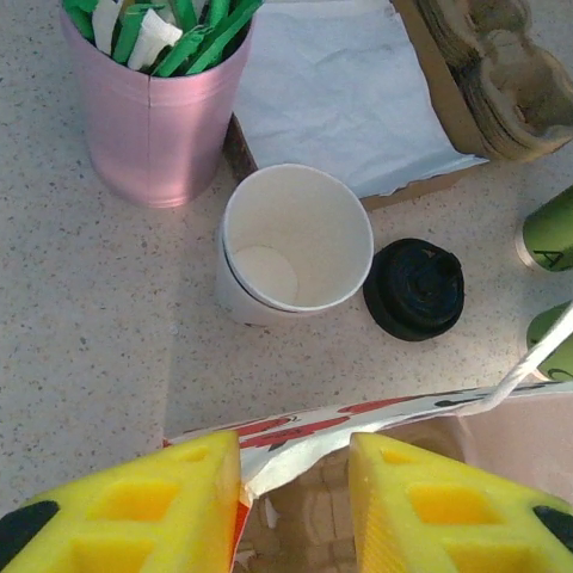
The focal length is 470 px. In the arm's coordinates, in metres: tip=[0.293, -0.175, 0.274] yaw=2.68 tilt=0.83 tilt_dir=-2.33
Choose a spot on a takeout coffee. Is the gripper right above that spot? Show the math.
Takeout coffee: pixel (294, 245)
Where the gripper would land: (183, 441)
Offset right in the image ≈ 0.064 m
Offset up in the image ≈ 0.136 m
Image right, in the arm's axes = (cos(yaw), sin(yaw)) = (cos(2.68), sin(2.68)) = (-0.895, 0.445)
Image up, in the arm's axes = (-sin(yaw), cos(yaw)) = (-0.445, -0.895)
Move = offset right × image right + offset up × image up = 0.064 × (-0.895, 0.445) + 0.136 × (-0.445, -0.895) = (-0.118, -0.093) m
New position = tip + move = (0.293, -0.175) + (-0.118, -0.093) = (0.175, -0.268) m
Distance to move = √((-0.118)² + (-0.093)²) = 0.150 m
Lined up (within 0.02 m)? 0.150 ≥ 0.02, so no
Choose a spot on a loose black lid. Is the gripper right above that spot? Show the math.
Loose black lid: pixel (416, 289)
Where the gripper would land: (183, 441)
Offset right in the image ≈ 0.176 m
Offset up in the image ≈ 0.120 m
Image right, in the arm's axes = (cos(yaw), sin(yaw)) = (cos(2.68), sin(2.68)) = (-0.895, 0.445)
Image up, in the arm's axes = (-sin(yaw), cos(yaw)) = (-0.445, -0.895)
Move = offset right × image right + offset up × image up = 0.176 × (-0.895, 0.445) + 0.120 × (-0.445, -0.895) = (-0.211, -0.029) m
New position = tip + move = (0.293, -0.175) + (-0.211, -0.029) = (0.082, -0.204) m
Distance to move = √((-0.211)² + (-0.029)²) = 0.213 m
Lined up (within 0.02 m)? 0.213 ≥ 0.02, so no
